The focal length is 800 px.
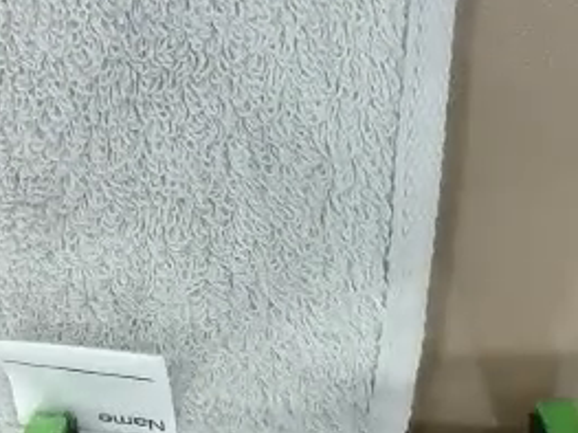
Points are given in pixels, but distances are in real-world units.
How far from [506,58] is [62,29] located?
69 millimetres

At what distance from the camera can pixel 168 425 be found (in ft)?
0.470

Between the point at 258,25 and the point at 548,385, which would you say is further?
the point at 548,385

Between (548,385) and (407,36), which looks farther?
(548,385)

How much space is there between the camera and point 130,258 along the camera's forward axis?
13.1cm

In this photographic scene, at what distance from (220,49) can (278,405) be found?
0.064 m

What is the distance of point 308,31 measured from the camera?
0.119 metres

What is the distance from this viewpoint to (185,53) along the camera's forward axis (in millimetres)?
119

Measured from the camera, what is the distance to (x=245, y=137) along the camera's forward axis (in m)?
0.124

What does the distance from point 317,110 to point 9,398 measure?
78 mm

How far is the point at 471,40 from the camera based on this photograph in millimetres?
119

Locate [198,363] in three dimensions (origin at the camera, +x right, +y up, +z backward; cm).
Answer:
(-1.6, -2.6, -13.9)

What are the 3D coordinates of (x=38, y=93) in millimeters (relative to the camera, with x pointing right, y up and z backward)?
(-40, 19, -121)

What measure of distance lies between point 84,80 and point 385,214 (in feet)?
0.173

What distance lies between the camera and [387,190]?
0.128 meters

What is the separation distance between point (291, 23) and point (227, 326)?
0.172ft

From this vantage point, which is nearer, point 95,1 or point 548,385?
point 95,1

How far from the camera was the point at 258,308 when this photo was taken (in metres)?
0.135

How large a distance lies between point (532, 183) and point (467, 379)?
0.126 feet

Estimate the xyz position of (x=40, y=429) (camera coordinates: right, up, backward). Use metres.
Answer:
(-0.044, -0.038, -0.133)

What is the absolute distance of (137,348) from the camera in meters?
0.138
